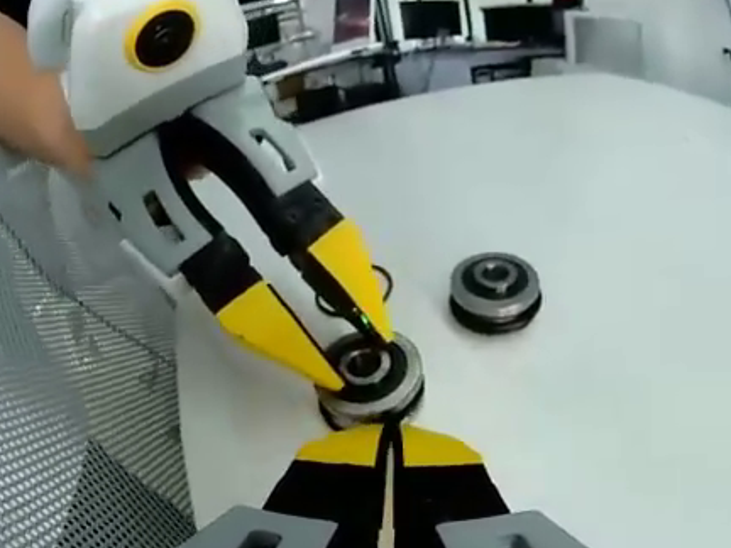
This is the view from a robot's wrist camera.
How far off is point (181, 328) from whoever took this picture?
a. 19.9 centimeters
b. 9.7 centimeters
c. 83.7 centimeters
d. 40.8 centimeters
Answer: a
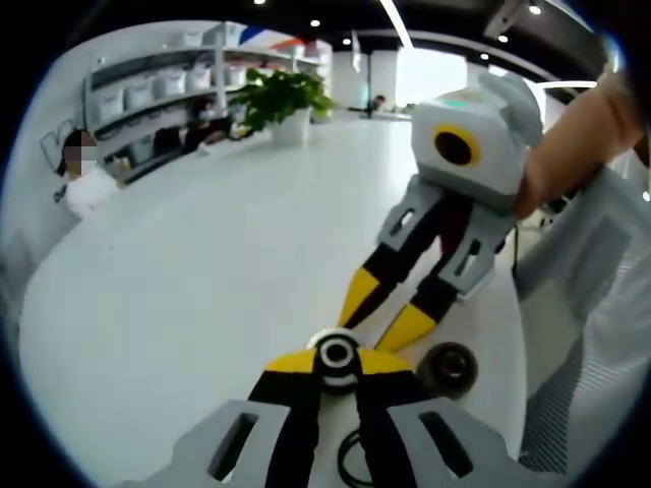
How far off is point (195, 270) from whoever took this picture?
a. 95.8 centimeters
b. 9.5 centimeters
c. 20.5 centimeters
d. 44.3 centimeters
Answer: c
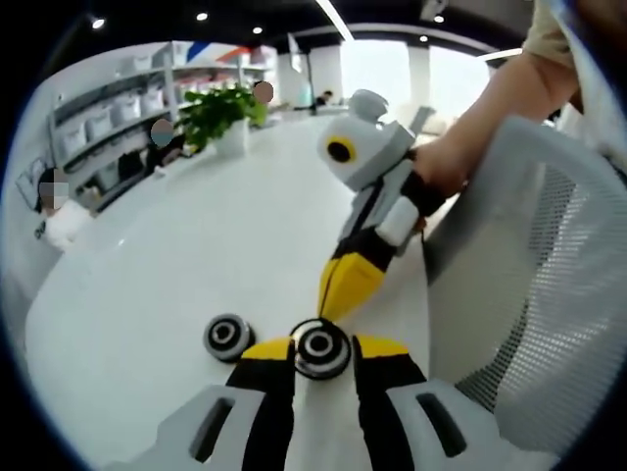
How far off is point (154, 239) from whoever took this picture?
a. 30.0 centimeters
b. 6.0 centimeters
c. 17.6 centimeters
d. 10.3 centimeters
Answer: a
